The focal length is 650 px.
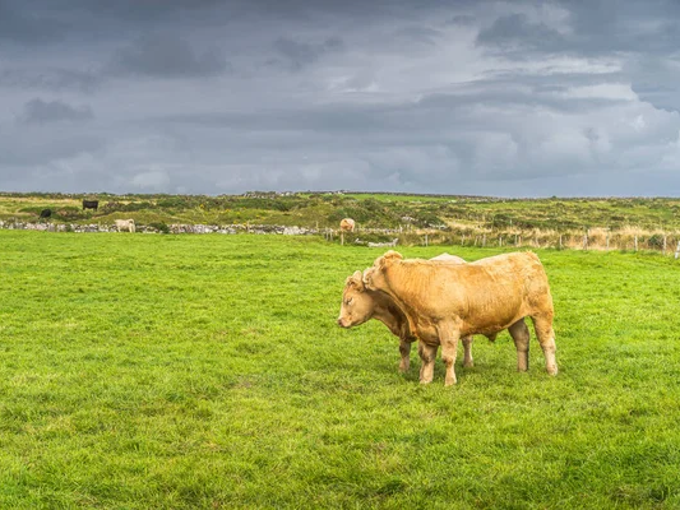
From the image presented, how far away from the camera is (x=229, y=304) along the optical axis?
69.6 ft

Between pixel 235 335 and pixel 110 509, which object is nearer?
pixel 110 509

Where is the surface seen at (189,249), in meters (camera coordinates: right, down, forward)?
(-9.40, -0.36, 40.66)

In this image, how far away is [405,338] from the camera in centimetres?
1266

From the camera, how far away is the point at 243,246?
42919mm

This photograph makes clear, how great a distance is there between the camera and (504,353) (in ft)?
48.1

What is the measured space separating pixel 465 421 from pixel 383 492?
2475 mm

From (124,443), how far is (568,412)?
6.42 metres

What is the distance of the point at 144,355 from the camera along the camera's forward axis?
47.2ft

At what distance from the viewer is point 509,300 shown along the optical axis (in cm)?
1191

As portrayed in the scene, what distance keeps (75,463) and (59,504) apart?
3.23 feet

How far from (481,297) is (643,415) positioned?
3342mm

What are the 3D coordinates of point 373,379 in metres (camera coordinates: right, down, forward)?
(0.62, 2.33, 12.20)

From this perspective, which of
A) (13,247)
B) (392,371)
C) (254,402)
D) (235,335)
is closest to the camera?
(254,402)

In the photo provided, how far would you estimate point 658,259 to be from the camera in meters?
34.8

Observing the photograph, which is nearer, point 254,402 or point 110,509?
point 110,509

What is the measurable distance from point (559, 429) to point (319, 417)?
3.47 meters

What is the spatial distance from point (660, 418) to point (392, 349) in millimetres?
6842

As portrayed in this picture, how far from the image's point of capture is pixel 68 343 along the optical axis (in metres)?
15.5

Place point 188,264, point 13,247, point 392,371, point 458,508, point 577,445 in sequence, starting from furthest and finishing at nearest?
point 13,247 → point 188,264 → point 392,371 → point 577,445 → point 458,508

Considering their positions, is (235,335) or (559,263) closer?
(235,335)

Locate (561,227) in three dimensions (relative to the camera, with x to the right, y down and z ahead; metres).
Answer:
(24.92, -3.07, 73.20)

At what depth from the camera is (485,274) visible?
473 inches
